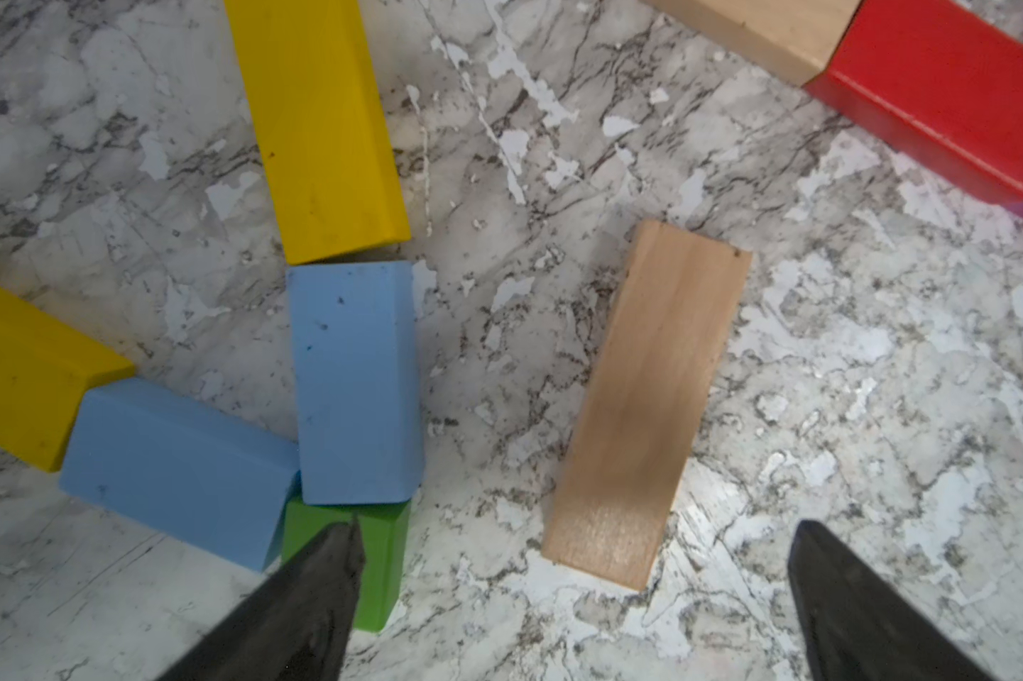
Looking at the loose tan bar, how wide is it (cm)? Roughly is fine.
3
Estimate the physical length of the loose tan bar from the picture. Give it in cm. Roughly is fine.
9
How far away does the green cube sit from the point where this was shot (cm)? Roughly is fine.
13
